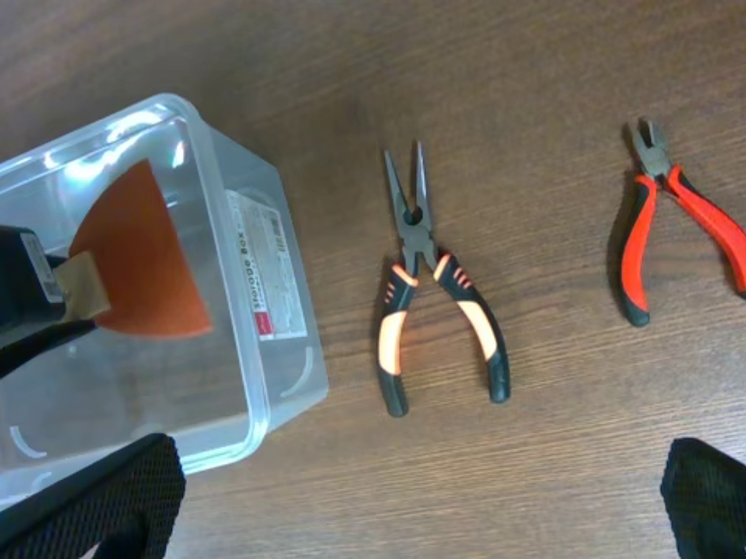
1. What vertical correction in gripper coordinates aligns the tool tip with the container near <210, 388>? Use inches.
5.8 in down.
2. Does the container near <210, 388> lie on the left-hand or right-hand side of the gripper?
Left.
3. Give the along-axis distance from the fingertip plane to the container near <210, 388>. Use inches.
8.5 in.
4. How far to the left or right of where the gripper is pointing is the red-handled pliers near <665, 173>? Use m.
0.132 m right.
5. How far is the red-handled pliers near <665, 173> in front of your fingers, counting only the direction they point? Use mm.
201 mm.
